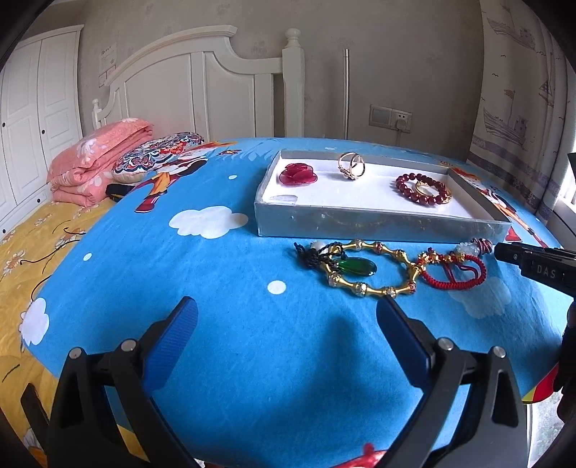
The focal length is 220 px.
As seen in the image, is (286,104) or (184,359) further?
(286,104)

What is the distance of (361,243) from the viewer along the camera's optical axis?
17.5 centimetres

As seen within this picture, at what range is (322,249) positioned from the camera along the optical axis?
15.7 centimetres

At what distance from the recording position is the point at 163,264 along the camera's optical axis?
0.547ft

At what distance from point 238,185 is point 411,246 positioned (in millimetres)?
223

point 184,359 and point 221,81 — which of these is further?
point 221,81

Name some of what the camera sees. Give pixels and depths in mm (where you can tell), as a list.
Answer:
- dark red bead bracelet [422,187]
- gold link bracelet [374,268]
- gold ring [352,166]
- red cord bracelet [454,272]
- shallow grey tray [378,225]: 176 mm
- green pendant [356,266]: 157 mm

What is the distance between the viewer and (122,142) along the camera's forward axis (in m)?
0.778

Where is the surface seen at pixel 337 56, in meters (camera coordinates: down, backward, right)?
(-0.694, -0.628, 0.192)

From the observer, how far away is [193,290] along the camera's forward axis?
14.6cm

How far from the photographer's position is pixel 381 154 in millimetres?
433

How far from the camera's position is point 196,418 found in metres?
0.076

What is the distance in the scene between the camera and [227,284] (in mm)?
152

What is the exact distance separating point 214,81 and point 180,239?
0.905 m

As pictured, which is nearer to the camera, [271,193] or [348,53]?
[271,193]

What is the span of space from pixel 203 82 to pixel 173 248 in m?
0.952

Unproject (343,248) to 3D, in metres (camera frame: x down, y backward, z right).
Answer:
(0.009, -0.175, 0.045)

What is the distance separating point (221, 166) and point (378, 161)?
0.257 meters
